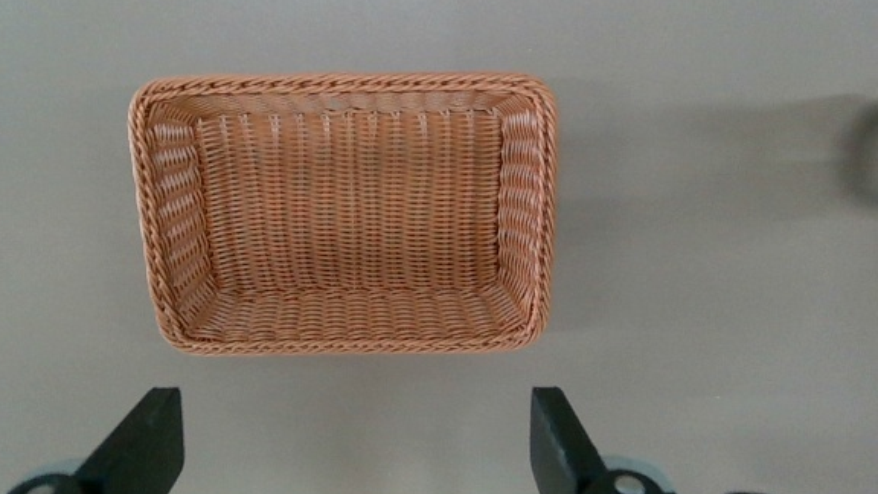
Question: In gripper-forward terms, how far away is the empty orange-brown woven basket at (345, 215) from the tips? Roughly is fine.
Answer: Roughly 38 centimetres ahead of the tips.

Question: In the photo, does the empty orange-brown woven basket appear to the left of the hand?
Answer: Yes

